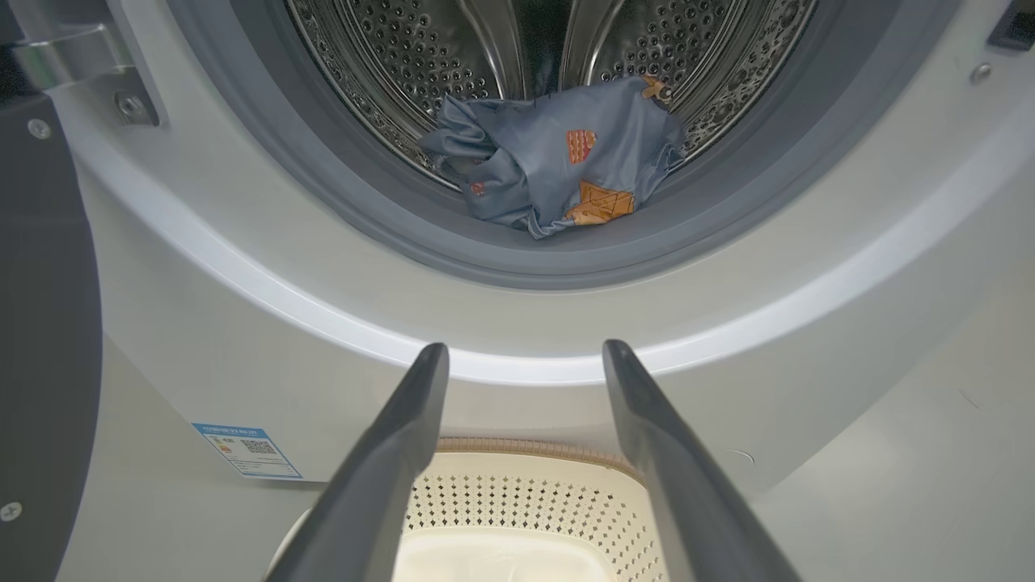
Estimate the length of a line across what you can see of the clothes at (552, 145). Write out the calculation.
Real span ≈ 8.4 cm
Opposite edges: (547, 96), (561, 231)
Span in pixels = sqrt((561 - 547)^2 + (231 - 96)^2) = 136 px
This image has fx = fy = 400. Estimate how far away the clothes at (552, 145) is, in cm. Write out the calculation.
Depth = focal length * real span / span in pixels = 400 * 8.4 / 136 = 24.7 cm
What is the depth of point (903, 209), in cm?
20.5
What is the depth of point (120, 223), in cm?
21.5
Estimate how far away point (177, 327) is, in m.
0.268
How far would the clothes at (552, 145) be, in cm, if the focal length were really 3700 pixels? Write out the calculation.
Depth = focal length * real span / span in pixels = 3700 * 8.4 / 136 = 228.5 cm
